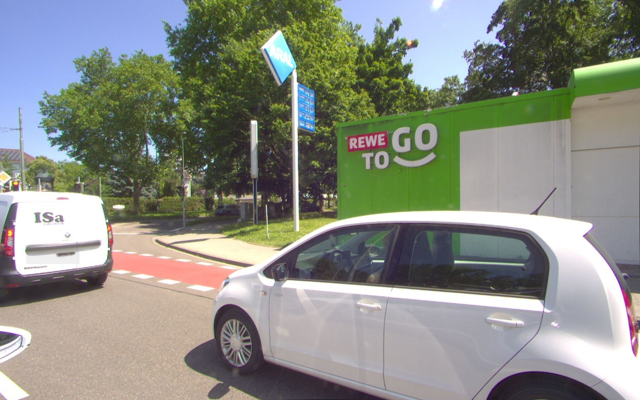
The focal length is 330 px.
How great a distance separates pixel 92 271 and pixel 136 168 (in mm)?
37616

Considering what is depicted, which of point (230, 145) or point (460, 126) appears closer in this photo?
point (460, 126)

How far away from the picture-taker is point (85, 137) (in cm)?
3983

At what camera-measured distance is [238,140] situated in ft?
76.2

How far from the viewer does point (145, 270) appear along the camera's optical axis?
8026 millimetres

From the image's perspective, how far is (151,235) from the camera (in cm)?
1859

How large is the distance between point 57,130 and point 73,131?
1.67m

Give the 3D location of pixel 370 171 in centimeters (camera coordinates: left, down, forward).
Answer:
(-149, -100, 972)

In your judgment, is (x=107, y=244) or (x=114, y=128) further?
(x=114, y=128)

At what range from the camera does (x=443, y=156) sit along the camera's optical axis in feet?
28.2

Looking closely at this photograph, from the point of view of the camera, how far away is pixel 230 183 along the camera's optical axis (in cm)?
2193

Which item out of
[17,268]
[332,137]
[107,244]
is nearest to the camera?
[17,268]

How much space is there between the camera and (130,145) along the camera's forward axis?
34.7m

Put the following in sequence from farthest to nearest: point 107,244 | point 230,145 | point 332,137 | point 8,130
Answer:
point 8,130, point 230,145, point 332,137, point 107,244

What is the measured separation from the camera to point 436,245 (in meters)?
2.73

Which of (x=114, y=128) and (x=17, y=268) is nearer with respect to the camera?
(x=17, y=268)

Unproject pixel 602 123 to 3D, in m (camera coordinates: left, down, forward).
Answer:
(-6.09, -1.72, 7.05)

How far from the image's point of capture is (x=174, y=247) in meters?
12.4

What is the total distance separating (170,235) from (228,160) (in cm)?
644

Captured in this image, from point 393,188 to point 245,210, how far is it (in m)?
18.1

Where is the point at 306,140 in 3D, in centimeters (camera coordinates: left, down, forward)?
(70, -323, 1663)

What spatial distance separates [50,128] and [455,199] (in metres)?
41.4

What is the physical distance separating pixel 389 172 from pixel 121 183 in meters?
59.1
